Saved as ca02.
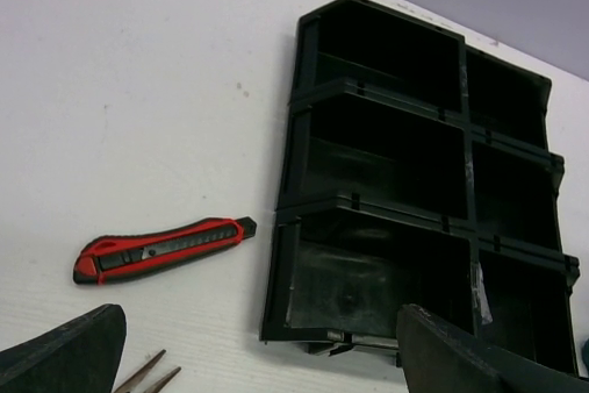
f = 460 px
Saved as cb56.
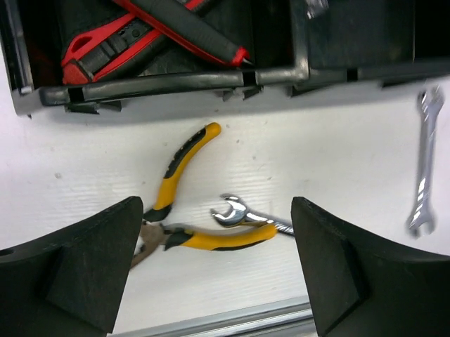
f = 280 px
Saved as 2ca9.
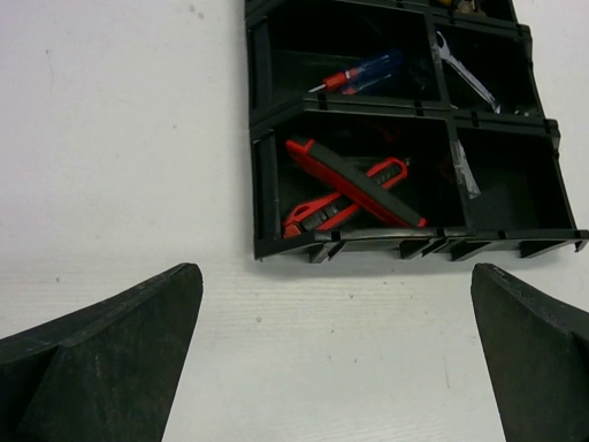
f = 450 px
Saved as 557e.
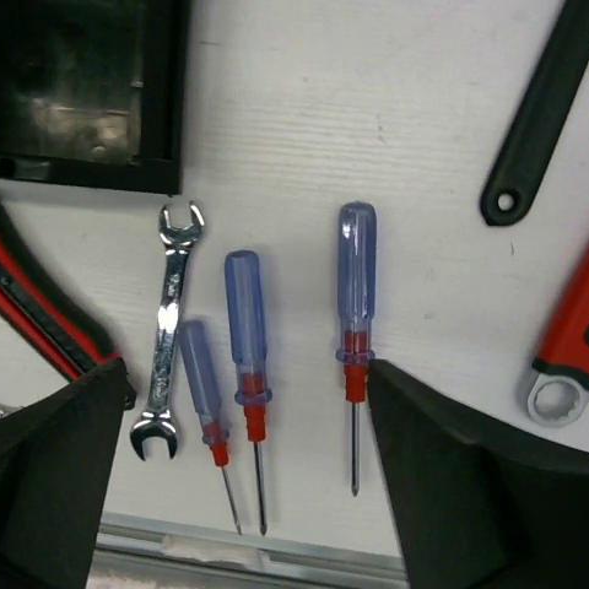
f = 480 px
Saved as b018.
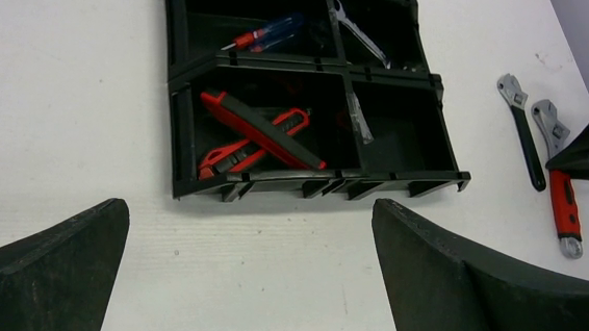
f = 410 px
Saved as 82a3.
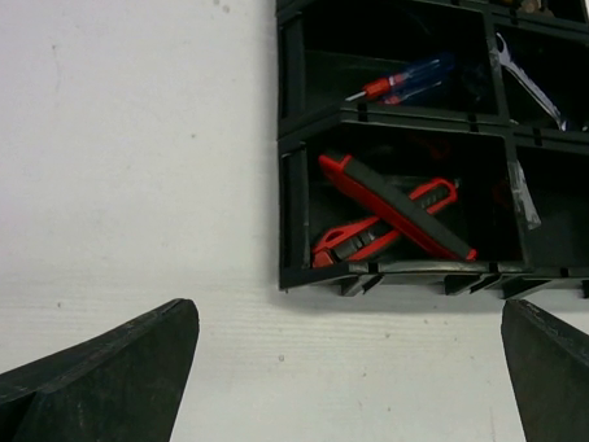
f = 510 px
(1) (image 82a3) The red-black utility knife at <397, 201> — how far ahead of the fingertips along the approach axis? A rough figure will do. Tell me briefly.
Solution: 19 centimetres.
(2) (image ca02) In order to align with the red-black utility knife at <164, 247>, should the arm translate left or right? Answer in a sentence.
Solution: That's left.
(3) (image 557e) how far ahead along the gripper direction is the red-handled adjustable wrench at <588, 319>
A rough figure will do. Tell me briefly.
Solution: Around 6 centimetres to go.
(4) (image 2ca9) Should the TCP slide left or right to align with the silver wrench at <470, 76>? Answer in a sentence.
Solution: For the silver wrench at <470, 76>, it's right.
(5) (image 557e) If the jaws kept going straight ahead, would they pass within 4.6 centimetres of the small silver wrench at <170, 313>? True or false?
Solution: false
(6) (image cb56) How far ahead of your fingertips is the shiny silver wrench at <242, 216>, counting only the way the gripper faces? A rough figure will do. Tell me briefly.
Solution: 4 centimetres forward.
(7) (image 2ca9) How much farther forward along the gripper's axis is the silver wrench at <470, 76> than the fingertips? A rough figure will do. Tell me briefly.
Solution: About 35 centimetres.
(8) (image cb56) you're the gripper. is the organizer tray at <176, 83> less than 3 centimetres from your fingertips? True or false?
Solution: false
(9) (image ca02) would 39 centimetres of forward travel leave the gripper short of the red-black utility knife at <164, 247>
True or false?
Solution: false
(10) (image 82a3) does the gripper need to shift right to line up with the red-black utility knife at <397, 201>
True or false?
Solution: true
